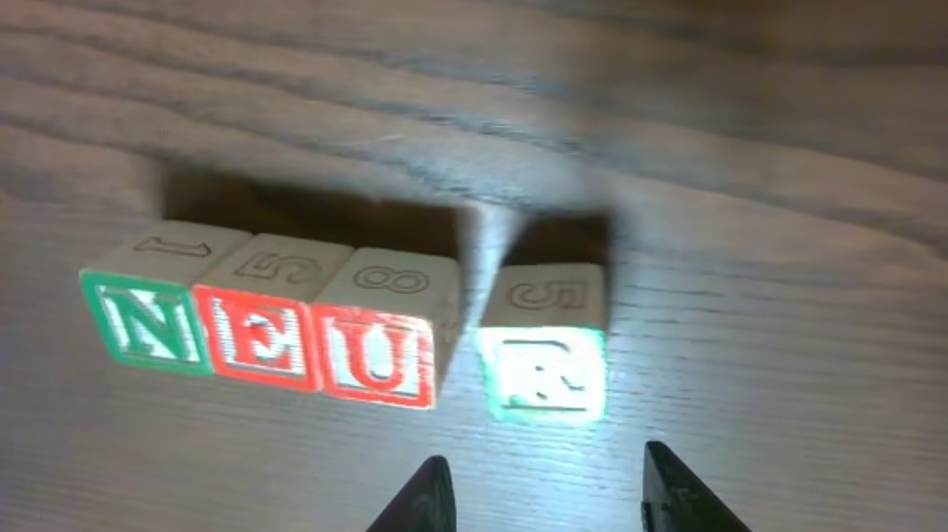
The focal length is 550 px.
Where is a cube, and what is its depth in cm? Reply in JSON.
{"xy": [140, 279], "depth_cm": 13.2}
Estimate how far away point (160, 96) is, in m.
0.139
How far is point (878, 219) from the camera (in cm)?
13.3
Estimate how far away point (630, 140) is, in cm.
13.0
